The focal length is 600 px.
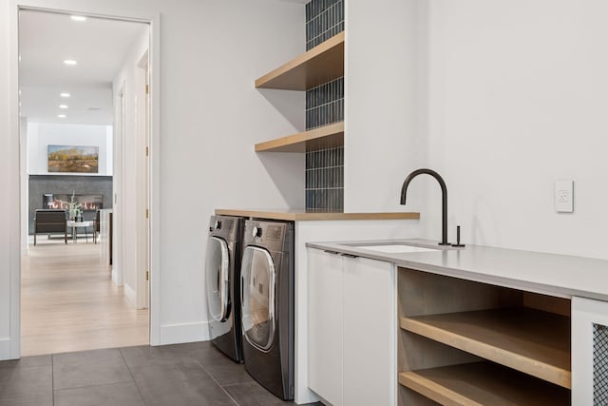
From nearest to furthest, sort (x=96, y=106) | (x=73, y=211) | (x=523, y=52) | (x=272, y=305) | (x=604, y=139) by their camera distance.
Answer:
(x=604, y=139) → (x=523, y=52) → (x=272, y=305) → (x=96, y=106) → (x=73, y=211)

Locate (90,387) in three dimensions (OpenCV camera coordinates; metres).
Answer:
(-1.07, 0.92, 2.99)

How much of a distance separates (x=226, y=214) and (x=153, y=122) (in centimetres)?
77

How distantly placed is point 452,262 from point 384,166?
3.95 feet

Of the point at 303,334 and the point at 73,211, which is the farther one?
the point at 73,211

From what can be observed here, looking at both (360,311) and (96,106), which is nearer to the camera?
(360,311)

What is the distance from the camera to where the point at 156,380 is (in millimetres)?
3096

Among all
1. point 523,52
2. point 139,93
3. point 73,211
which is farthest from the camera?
point 73,211

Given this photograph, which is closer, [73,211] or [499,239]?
[499,239]

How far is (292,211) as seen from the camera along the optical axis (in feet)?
11.0

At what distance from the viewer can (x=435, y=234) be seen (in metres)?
3.01

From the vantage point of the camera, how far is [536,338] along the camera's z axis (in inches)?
71.7

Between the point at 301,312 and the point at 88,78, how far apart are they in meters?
5.71

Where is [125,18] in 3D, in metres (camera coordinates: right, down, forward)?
(-1.13, -1.17, 3.79)

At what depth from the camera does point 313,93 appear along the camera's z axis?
4.23 m

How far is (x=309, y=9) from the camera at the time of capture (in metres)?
4.25

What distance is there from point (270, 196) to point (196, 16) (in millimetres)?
1302

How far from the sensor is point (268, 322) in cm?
291

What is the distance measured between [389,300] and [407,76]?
56.1 inches

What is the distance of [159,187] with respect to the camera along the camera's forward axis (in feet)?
12.7

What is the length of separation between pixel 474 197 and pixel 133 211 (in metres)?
3.89

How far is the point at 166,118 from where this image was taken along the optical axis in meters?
3.90

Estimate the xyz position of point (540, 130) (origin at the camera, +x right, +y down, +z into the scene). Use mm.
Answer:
(917, -281, 2322)
